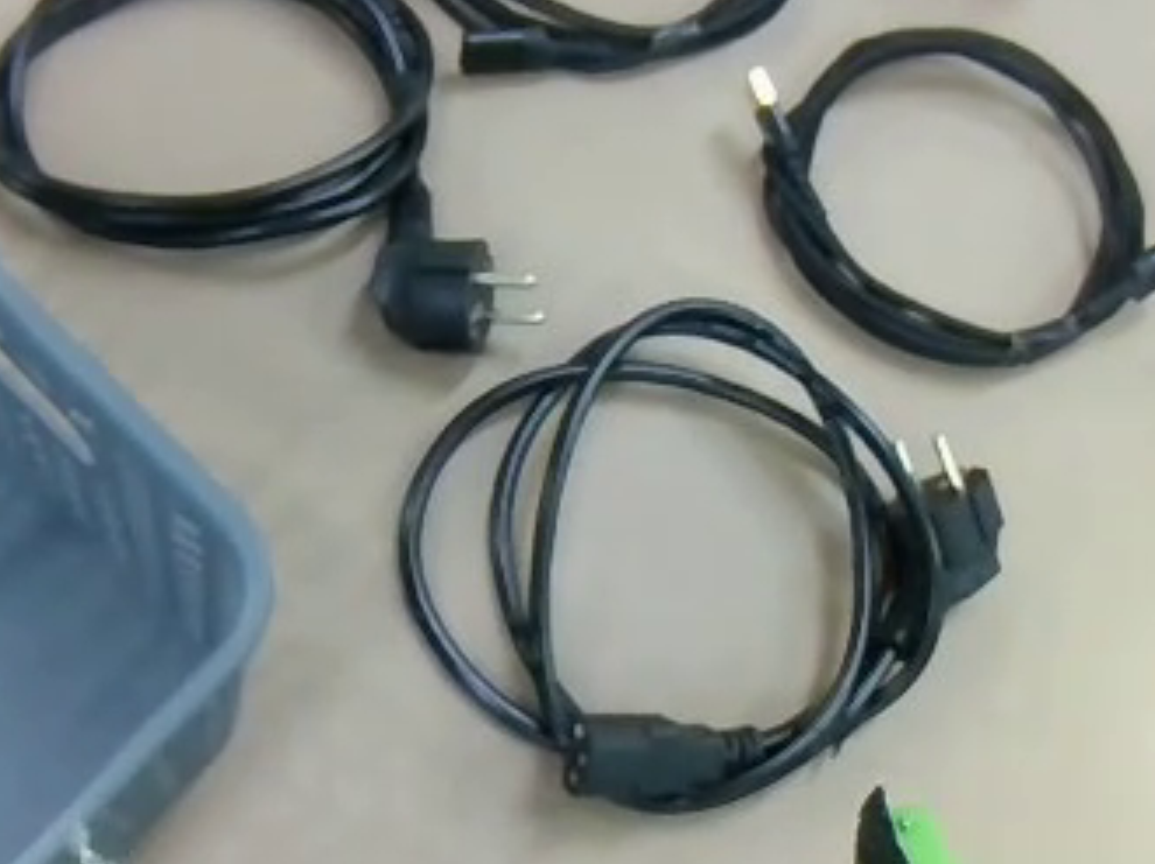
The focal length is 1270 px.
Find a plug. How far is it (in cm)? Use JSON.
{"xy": [432, 288], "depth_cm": 38.6}
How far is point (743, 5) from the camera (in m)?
0.464
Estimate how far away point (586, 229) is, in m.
0.434
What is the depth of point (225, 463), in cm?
38.8
